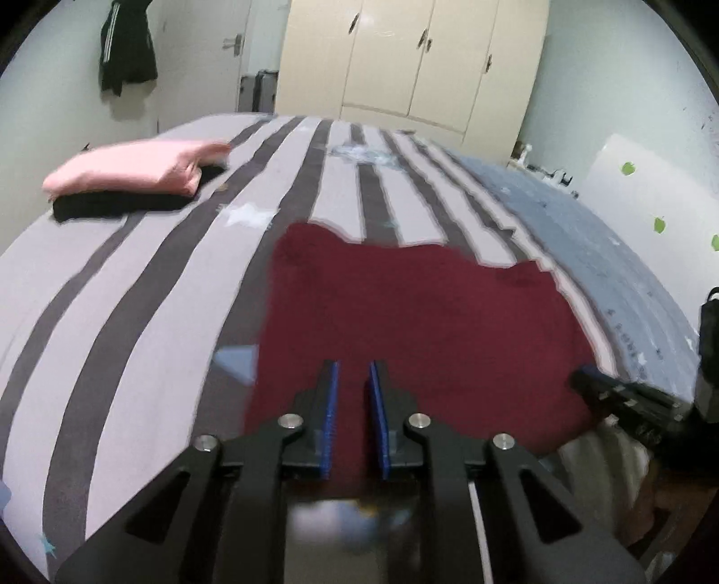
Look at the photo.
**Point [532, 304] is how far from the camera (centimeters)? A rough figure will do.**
Maybe 22 centimeters.

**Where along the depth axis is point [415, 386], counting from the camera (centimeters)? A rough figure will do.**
15 centimeters, roughly.

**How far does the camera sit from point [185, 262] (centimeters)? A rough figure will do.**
Estimated at 22 centimeters.

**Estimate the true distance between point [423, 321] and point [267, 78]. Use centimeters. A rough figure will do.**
About 180 centimeters, straight-line.

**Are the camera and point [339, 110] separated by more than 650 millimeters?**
yes

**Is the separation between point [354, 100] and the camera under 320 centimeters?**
yes

